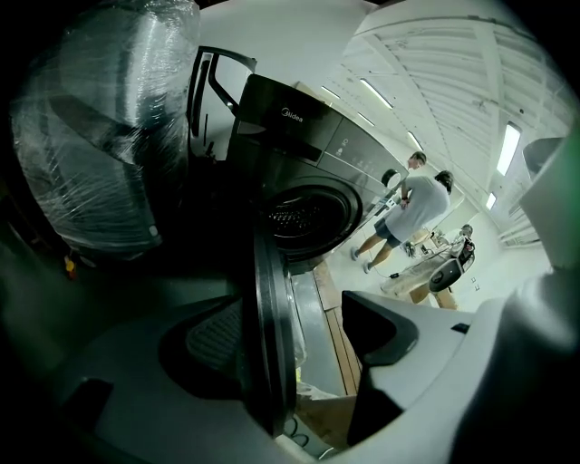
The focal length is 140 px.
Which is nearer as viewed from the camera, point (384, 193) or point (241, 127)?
point (241, 127)

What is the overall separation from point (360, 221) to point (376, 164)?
259 millimetres

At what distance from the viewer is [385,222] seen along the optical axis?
4.603 ft

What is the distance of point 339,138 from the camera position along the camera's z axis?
0.27m

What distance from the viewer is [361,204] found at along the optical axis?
460 millimetres

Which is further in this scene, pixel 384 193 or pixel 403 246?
pixel 403 246

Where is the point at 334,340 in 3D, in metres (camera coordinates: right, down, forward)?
(0.310, 0.787, 0.796)

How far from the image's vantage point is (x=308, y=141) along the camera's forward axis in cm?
27.2

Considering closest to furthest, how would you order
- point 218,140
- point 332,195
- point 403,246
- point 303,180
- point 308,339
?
point 303,180 < point 332,195 < point 308,339 < point 218,140 < point 403,246

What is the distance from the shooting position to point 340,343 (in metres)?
0.79

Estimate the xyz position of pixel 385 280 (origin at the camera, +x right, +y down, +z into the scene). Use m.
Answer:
(1.470, 0.791, 1.823)

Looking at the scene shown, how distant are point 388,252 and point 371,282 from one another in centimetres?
47.6

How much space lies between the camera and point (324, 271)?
3.380ft

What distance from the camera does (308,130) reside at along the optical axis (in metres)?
0.25

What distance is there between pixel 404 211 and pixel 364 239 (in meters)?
1.05

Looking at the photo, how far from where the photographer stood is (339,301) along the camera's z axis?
2.963ft

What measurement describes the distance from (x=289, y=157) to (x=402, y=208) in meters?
1.51

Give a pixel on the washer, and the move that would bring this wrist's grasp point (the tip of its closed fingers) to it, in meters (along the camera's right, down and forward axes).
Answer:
(298, 145), offset (0.008, -0.241, 0.166)

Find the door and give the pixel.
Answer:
(268, 343)
